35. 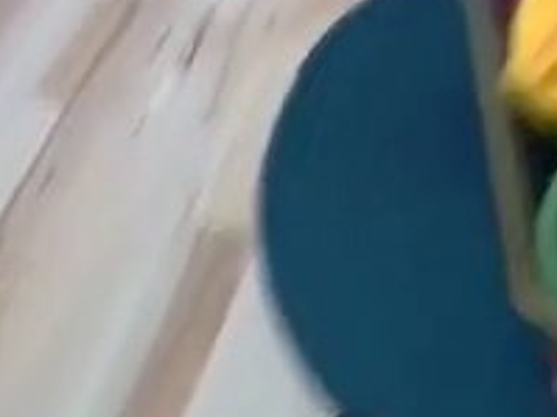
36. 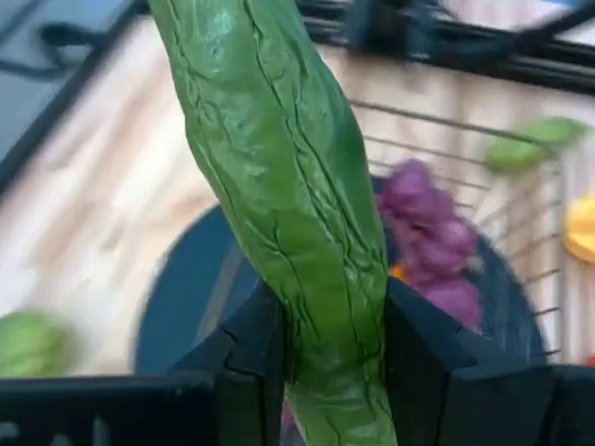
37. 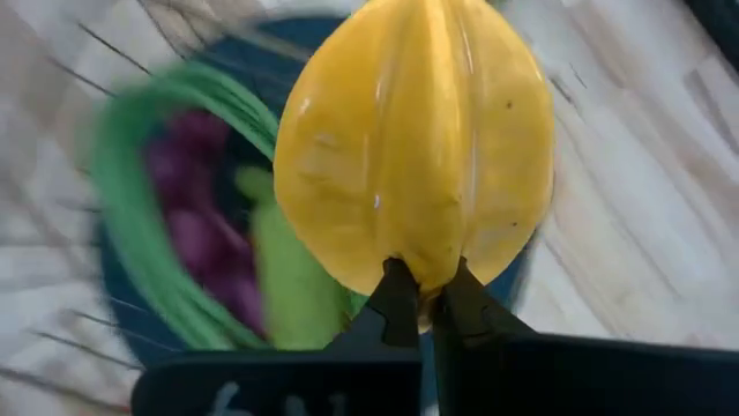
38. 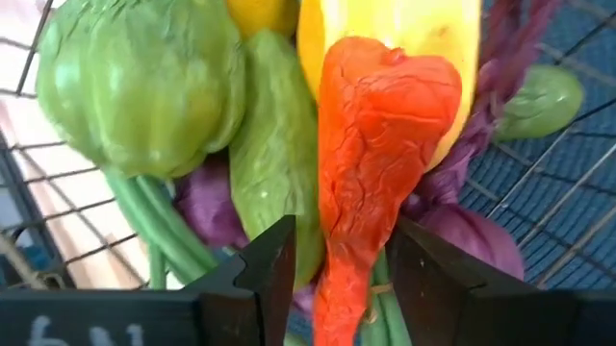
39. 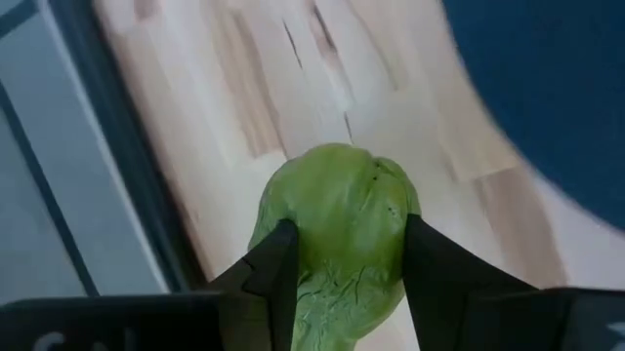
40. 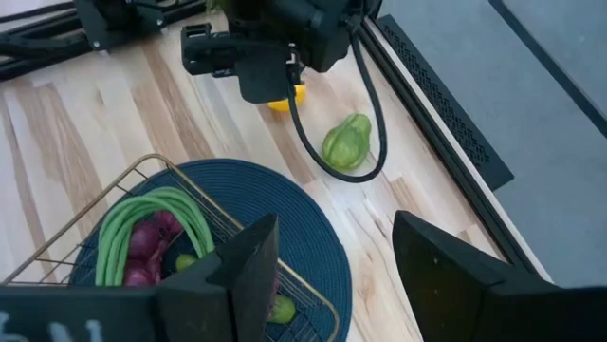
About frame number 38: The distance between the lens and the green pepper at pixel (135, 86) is 0.096 meters.
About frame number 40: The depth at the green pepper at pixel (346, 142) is 0.445 meters.
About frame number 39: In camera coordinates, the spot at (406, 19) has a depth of 0.175 meters.
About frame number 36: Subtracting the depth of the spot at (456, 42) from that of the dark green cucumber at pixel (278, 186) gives -0.456 meters.
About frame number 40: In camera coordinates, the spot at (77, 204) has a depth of 0.449 meters.
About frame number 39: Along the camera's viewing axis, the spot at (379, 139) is 0.189 meters out.
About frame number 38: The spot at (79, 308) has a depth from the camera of 0.036 meters.
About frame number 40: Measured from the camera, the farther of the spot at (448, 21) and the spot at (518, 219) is the spot at (448, 21).
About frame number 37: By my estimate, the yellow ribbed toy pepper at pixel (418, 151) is 0.089 meters from the camera.
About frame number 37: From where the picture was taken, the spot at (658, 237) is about 0.349 meters away.
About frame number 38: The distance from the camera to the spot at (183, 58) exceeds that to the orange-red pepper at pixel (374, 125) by 0.028 meters.
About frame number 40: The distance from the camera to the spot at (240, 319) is 0.069 meters.
